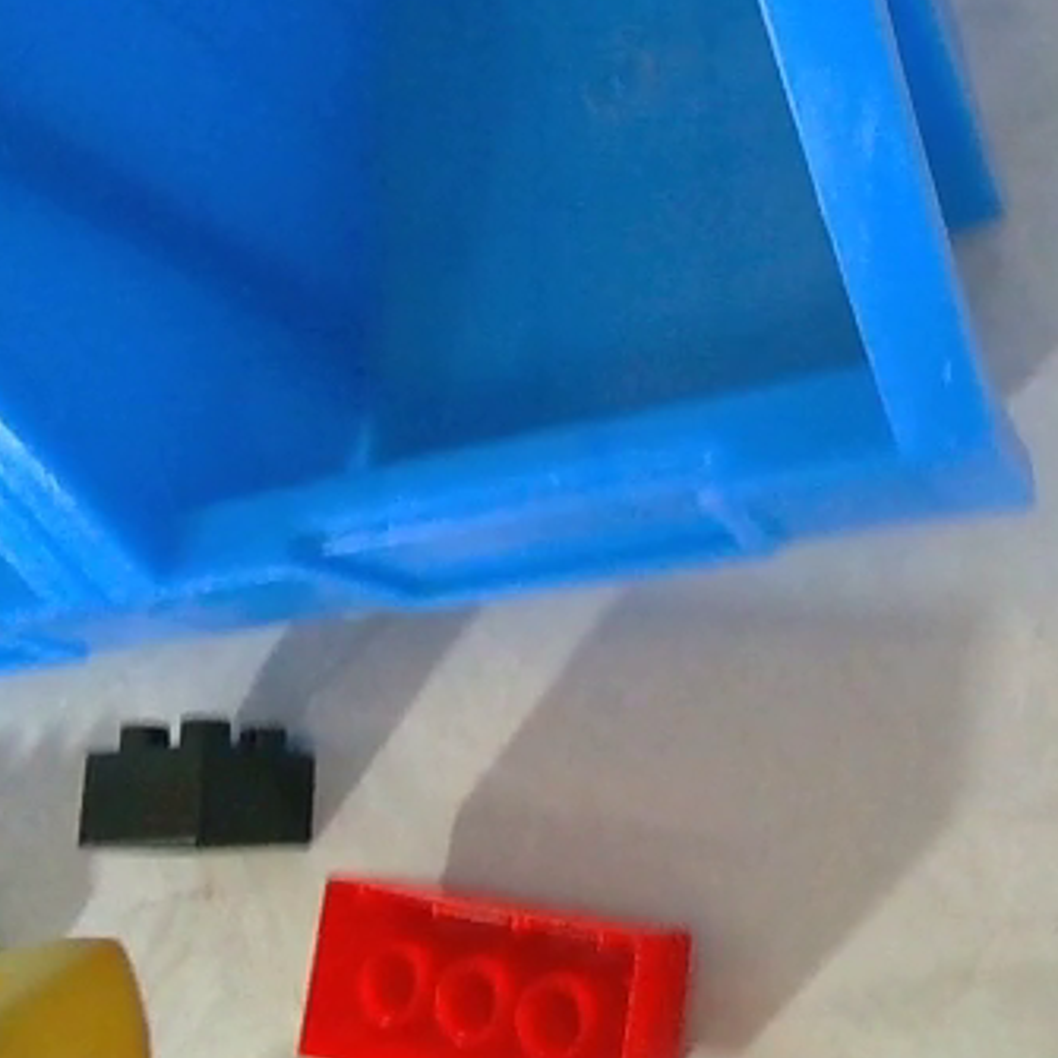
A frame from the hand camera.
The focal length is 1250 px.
Shove the black brick located at (200, 784) toward the red brick located at (497, 1002): does it go right or left in this picture?
=> Right
If a gradient fades the image to black at its top edge, which of the red brick located at (497, 1002) or the black brick located at (200, 784) would be dimmed more?
=> The black brick
Which side of the red brick located at (497, 1002), left or right from the camera's view, can a gripper come in from sideways with no risk of bumping the black brick located at (200, 784)?
=> Right
